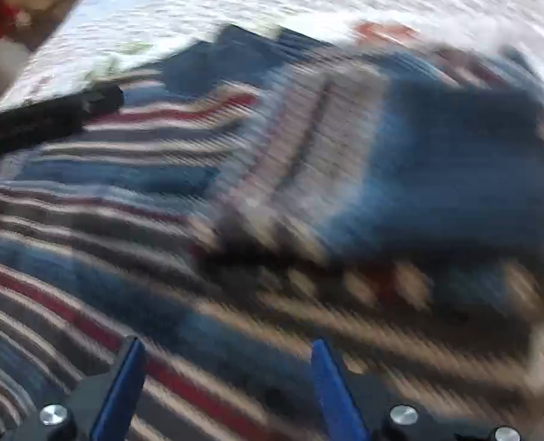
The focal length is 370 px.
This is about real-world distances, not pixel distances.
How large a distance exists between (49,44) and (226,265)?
90.7cm

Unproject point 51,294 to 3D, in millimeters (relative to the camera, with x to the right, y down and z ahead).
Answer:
(-187, 60, 270)

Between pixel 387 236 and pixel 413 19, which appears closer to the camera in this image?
pixel 387 236

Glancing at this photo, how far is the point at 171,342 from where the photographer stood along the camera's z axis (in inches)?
8.02

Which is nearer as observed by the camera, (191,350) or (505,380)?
(505,380)

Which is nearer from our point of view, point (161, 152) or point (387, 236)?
point (387, 236)

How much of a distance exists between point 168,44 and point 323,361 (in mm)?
450

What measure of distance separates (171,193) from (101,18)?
26.26 inches

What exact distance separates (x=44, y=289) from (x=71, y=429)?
263mm

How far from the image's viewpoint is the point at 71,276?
0.877 feet

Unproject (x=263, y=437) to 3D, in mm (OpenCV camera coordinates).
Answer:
(-2, 106, 160)

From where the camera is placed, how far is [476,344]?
0.139m

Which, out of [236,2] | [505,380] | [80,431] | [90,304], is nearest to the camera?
[80,431]

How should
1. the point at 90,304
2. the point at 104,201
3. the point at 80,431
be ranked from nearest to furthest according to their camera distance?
1. the point at 80,431
2. the point at 90,304
3. the point at 104,201

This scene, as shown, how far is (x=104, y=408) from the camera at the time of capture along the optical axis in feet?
0.252

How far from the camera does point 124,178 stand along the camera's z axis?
0.953ft

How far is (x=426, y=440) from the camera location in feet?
0.216

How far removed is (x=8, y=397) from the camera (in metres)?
0.243

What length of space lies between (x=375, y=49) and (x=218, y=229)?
0.623 ft

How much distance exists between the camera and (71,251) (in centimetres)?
28.0

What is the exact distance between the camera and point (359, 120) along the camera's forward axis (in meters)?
0.201

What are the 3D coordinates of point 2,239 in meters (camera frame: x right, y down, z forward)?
(-0.322, 0.016, 0.358)

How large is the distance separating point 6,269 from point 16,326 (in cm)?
8.5
